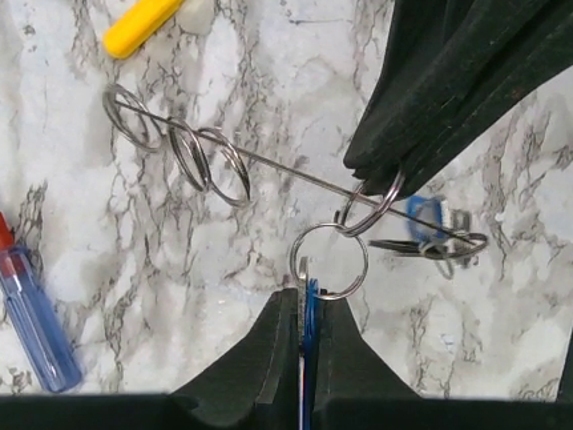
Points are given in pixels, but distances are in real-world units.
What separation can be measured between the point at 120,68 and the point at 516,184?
0.285 metres

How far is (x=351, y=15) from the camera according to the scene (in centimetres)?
37.1

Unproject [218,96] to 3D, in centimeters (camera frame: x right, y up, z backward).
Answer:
(-4.5, 8.0, -36.4)

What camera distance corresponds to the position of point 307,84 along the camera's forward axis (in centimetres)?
36.5

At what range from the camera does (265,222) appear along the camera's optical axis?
356mm

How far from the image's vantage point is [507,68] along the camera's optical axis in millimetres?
111

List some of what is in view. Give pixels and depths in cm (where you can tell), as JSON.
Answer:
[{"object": "keyring", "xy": [362, 276]}, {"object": "yellow screwdriver", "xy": [156, 9], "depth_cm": 35.5}, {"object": "red-and-blue screwdriver", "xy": [29, 313], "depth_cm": 33.0}]

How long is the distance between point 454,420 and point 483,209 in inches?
13.82

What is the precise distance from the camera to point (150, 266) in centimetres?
35.2

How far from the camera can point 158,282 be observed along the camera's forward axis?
351 millimetres

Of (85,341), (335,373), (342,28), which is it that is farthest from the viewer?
(342,28)

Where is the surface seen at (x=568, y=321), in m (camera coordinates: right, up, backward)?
(0.201, -0.076, -0.351)

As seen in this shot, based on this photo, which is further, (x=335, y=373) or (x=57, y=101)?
(x=57, y=101)

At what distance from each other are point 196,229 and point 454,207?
0.584 feet

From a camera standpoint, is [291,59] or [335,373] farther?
[291,59]

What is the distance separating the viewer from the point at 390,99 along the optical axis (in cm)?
12.9

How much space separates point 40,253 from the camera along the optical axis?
353 mm

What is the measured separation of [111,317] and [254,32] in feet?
0.705
